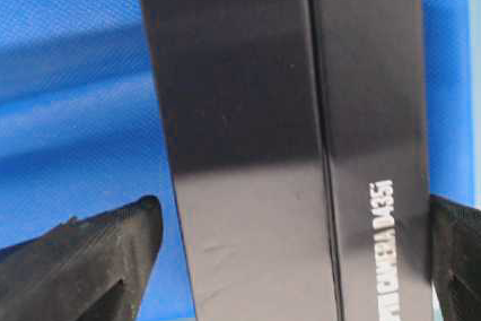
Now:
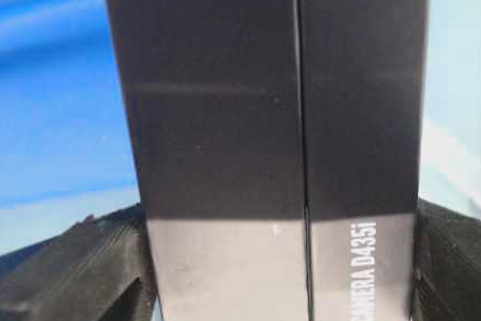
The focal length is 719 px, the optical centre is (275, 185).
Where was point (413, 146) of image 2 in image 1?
moved
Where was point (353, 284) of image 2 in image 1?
moved
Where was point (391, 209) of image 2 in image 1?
moved
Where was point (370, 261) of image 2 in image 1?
moved
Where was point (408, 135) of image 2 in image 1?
moved
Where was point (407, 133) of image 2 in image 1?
moved
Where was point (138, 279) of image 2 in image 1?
on the gripper
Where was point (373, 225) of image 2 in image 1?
moved
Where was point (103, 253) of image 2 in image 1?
on the gripper
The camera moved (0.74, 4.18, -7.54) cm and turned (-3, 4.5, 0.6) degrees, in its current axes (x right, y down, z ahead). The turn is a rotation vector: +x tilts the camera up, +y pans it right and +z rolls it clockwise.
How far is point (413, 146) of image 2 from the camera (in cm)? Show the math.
Match in image 1: it moved, so can't triangulate
Estimated depth ≈ 14.0 cm
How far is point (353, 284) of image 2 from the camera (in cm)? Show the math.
Match in image 1: it moved, so can't triangulate
Estimated depth ≈ 15.4 cm
